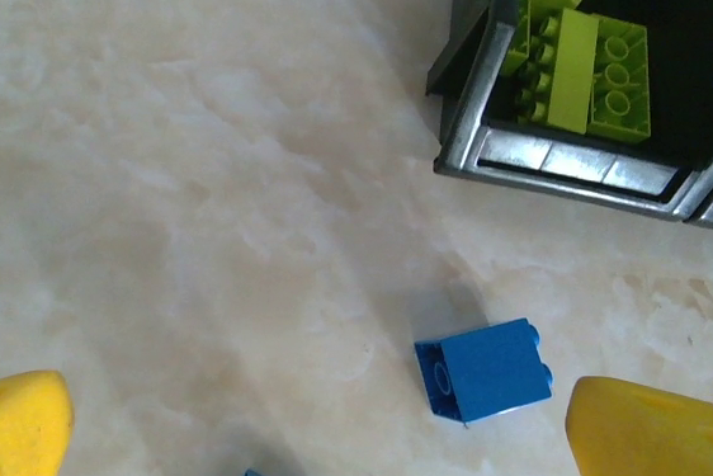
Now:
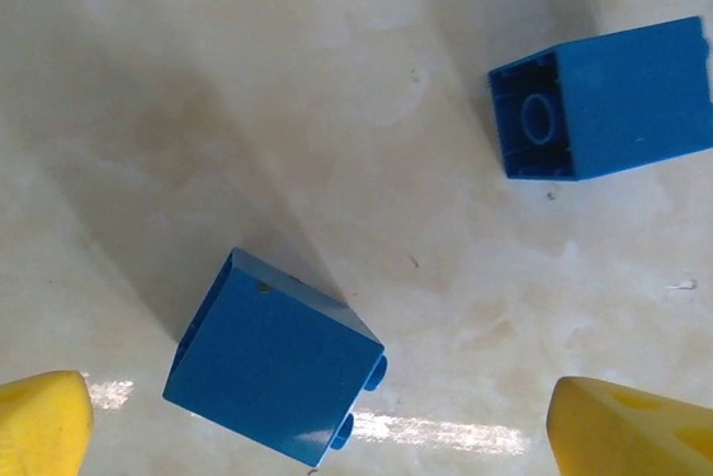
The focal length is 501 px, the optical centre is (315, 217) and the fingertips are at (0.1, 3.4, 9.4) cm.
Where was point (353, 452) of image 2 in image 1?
out of view
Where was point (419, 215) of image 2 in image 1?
[374, 443]
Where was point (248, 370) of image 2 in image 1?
out of view
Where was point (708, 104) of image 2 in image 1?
[542, 370]
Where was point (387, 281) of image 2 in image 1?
out of view
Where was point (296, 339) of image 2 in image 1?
out of view
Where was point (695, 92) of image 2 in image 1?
[532, 362]
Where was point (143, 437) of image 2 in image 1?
out of view
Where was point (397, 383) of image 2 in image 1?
out of view
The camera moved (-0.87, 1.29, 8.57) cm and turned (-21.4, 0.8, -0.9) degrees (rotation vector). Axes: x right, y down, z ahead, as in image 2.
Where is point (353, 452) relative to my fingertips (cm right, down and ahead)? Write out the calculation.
In image 1: out of view, so can't triangulate
Depth ≈ 14.6 cm
Right of the camera = (x - centre x) * depth / focal length = (353 - 315) * 14.6 / 501 = 1.1 cm
Down from the camera = (y - centre y) * depth / focal length = (452 - 217) * 14.6 / 501 = 6.8 cm
From the fingertips = (right, down, depth) - fingertips = (1.1, 6.8, 14.6) - (0.1, 3.4, 9.4) = (1.0, 3.4, 5.2) cm
Would the fingertips close on that exact spot? no
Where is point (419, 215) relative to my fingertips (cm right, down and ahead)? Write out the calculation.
In image 1: (374, 443)
Lens distortion: small
With the camera's turn undone = (374, 443) rotated by (21.4, -0.8, 0.9) degrees = (360, 243)
Shift in x = 360 - 419 = -59 px
Pixels from centre = 360 - 315 = 45 px
Depth = (focal length * move right - pixels from centre * move ahead) / shift = (501 * (-0.87) - 45 * 8.57) / (-59) = (-435.87 - 385.65) / (-59) = -821.52 / (-59) = 13.9 cm
Right of the camera = (x - centre x) * depth / focal length = (419 - 315) * 13.9 / 501 = 2.9 cm
Down from the camera = (y - centre y) * depth / focal length = (215 - 217) * 13.9 / 501 = -0.1 cm
From the fingertips = (right, down, depth) - fingertips = (2.9, -0.1, 13.9) - (0.1, 3.4, 9.4) = (2.8, -3.5, 4.5) cm
Would the fingertips close on that exact spot? no
